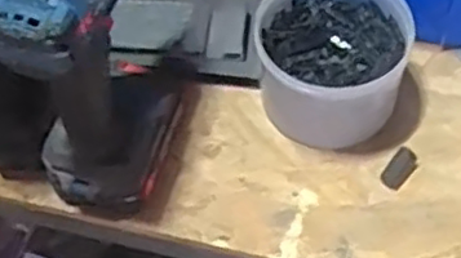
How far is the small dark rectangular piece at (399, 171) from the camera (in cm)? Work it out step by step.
Edges: (413, 151), (384, 186)
True size: about 3.5 cm
Size in the image = sqrt((413 - 384)^2 + (186 - 151)^2) = 45 px
Focal length: about 790 px
Depth = focal length * true size / size in the image = 790 * 3.5 / 45 = 61.4 cm
